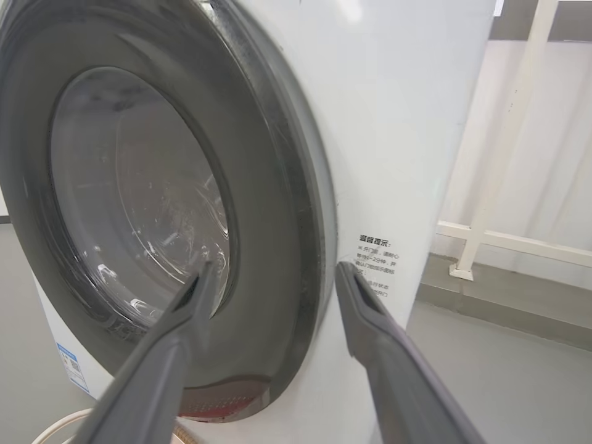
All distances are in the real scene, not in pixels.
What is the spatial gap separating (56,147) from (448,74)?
1.310 ft

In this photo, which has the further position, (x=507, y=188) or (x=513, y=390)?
(x=507, y=188)

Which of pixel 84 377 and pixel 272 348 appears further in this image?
pixel 84 377

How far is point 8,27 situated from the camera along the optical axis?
0.239 m

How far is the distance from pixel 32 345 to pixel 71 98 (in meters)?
0.721

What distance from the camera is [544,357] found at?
0.855 meters

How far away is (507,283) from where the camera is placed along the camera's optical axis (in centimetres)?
104.2

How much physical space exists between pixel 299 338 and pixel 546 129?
1018mm

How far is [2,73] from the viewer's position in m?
0.268

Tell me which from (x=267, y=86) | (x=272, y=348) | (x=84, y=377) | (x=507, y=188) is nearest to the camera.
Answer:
(x=267, y=86)

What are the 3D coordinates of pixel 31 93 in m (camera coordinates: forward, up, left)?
(0.278, 0.133, 0.272)

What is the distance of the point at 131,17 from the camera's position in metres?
0.185

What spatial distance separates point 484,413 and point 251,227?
767 mm

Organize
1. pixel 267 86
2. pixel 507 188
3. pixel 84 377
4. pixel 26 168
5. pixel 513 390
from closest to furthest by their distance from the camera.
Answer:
pixel 267 86
pixel 26 168
pixel 84 377
pixel 513 390
pixel 507 188

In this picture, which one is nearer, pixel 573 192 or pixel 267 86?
pixel 267 86

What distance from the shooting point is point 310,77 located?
0.199 m

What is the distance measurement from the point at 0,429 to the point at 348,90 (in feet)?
2.664

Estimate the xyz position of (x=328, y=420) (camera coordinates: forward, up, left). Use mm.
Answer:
(297, -193, -32)

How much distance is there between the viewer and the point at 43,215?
1.192 feet

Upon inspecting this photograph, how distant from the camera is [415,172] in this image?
0.196m

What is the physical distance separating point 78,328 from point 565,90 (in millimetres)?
1223

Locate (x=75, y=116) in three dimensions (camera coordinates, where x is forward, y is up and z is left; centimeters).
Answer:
(30.6, 11.6, 24.3)

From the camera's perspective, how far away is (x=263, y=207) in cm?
19.6
